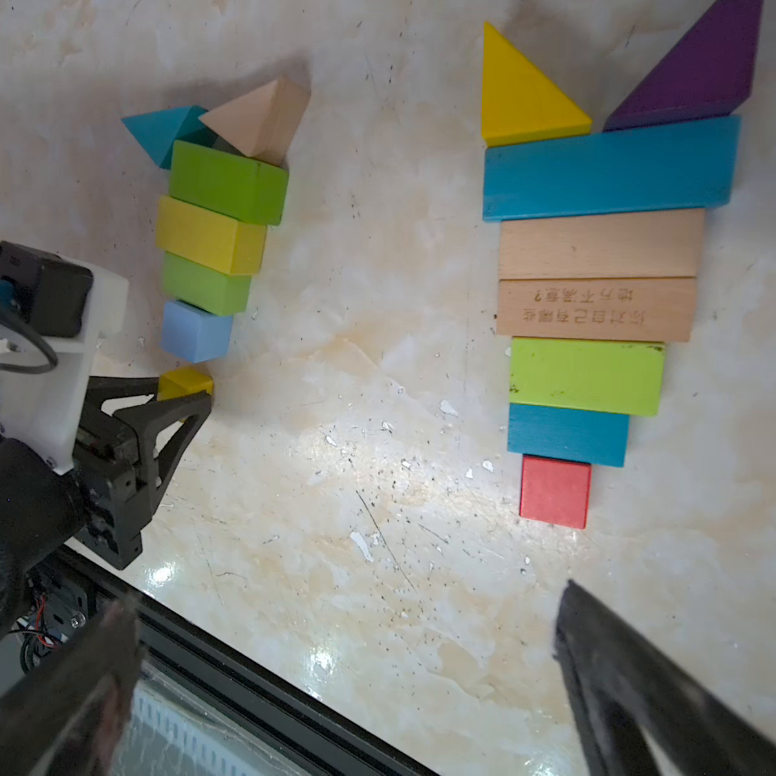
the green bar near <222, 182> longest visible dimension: 67 millimeters
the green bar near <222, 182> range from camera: 240 millimeters
